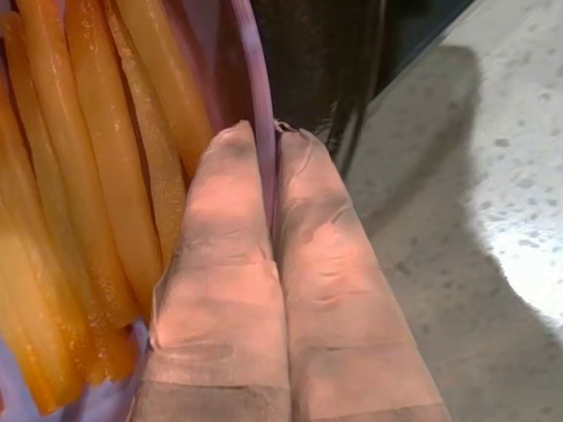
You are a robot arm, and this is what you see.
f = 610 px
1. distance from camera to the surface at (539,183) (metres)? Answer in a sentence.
The surface at (539,183) is at a depth of 0.209m.
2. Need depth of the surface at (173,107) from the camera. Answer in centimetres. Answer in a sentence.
In camera coordinates, the surface at (173,107) has a depth of 14.4cm.
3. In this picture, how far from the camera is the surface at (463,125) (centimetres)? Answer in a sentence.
The estimated depth of the surface at (463,125) from the camera is 21.1cm.
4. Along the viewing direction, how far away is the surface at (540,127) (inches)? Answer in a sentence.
In camera coordinates, the surface at (540,127) has a depth of 8.1in.
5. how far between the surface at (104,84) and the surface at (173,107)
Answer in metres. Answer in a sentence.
The segment joining the surface at (104,84) and the surface at (173,107) has a length of 0.022m.
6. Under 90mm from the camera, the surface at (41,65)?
No.
